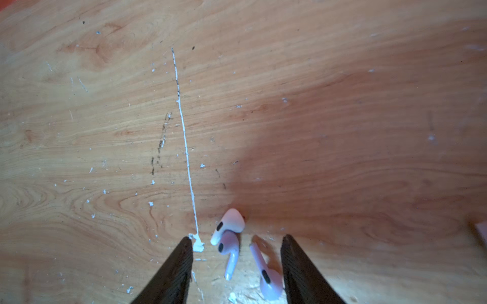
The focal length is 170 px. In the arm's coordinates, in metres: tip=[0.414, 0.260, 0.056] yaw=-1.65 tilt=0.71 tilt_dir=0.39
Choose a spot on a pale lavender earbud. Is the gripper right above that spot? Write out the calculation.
Pale lavender earbud: at (271, 279)
Where the gripper would land: (253, 226)
Error right in the picture ≈ 0.013 m
Error up in the picture ≈ -0.029 m
Picture right, in the arm's axes = (cos(yaw), sin(yaw)) = (cos(-1.65), sin(-1.65)) = (-0.079, -0.997)
Picture up, in the arm's axes = (-sin(yaw), cos(yaw)) = (0.997, -0.079)
Move = error right · picture right + error up · picture up = 0.013 · (-0.079, -0.997) + (-0.029) · (0.997, -0.079) = (-0.030, -0.011) m
New position = tip + move = (0.414, 0.260) + (-0.030, -0.011) = (0.384, 0.249) m
Distance to move = √((-0.030)² + (-0.011)²) = 0.032 m
Lined up (within 0.02 m)? 0.032 ≥ 0.02, so no
